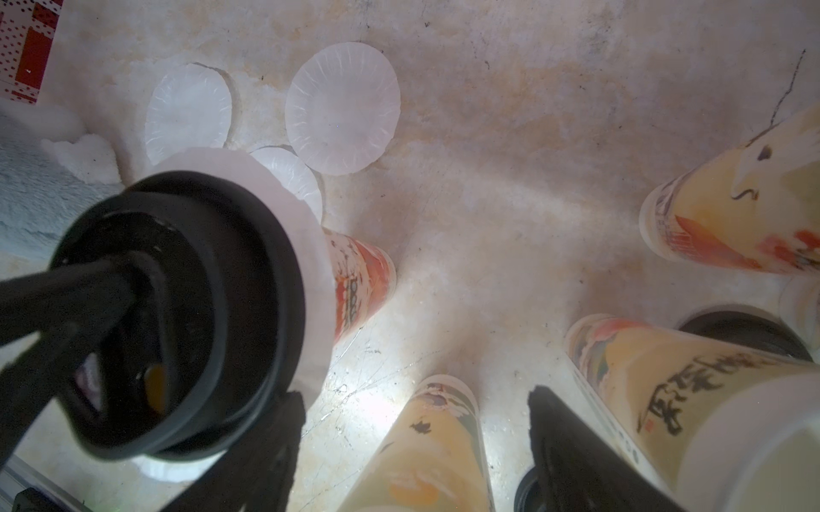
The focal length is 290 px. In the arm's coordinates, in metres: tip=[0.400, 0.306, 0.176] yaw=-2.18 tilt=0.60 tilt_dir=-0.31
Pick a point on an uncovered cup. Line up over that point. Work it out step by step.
Uncovered cup: at (434, 444)
Going straight down, the gripper lands at: (451, 333)
Error right in the picture: about 0.000 m
Error up in the picture: about -0.034 m
Picture right, in the arm's axes = (cos(yaw), sin(yaw)) = (cos(-2.18), sin(-2.18)) = (-0.572, -0.820)
Picture up, in the arm's axes = (-sin(yaw), cos(yaw)) = (0.820, -0.572)
Move = error right * picture right + error up * picture up = 0.000 * (-0.572, -0.820) + (-0.034) * (0.820, -0.572) = (-0.028, 0.019) m
New position = tip + move = (0.400, 0.306) + (-0.028, 0.019) = (0.372, 0.325) m
Distance to move = sqrt((-0.028)^2 + 0.019^2) = 0.034 m
Lined up already (within 0.02 m)? 0.034 >= 0.02, so no
